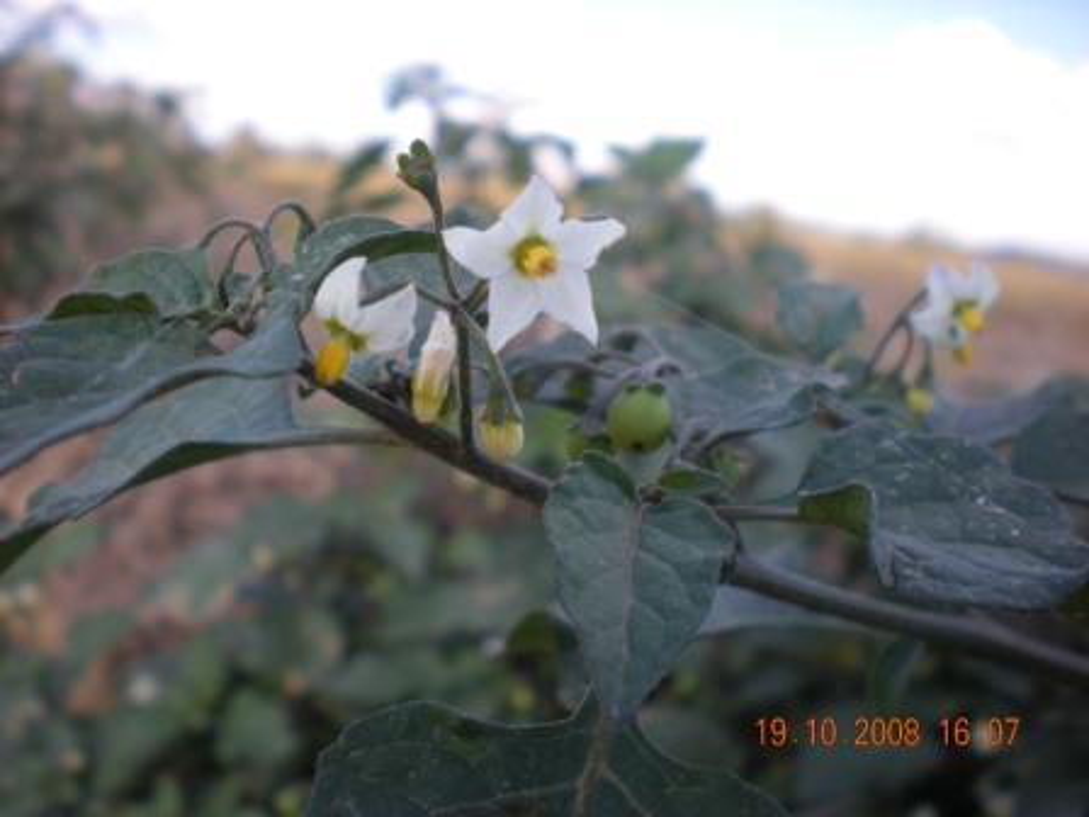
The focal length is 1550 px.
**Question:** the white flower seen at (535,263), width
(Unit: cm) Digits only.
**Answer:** 1.4

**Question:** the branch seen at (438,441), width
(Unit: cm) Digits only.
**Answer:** 0.2

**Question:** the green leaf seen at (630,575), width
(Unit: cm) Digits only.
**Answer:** 1.3

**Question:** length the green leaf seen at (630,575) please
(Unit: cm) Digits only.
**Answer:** 1.9

